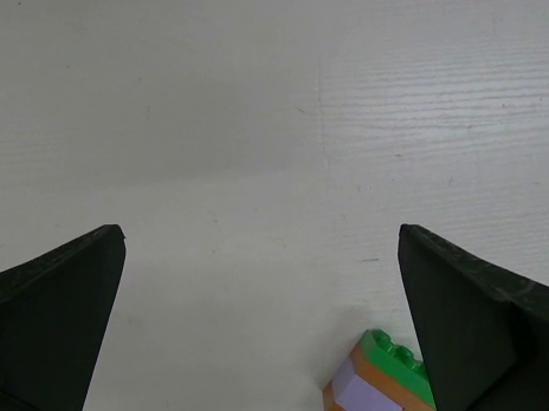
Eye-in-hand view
- To tap the purple lego at 365,402 on the edge nearest to the gripper, which edge should the gripper aim for, left or right as seen by the camera?
= left
- Would you agree or disagree with calling it a mistake to say the green curved brick at 394,359 is right of the gripper from the camera's view?
= disagree
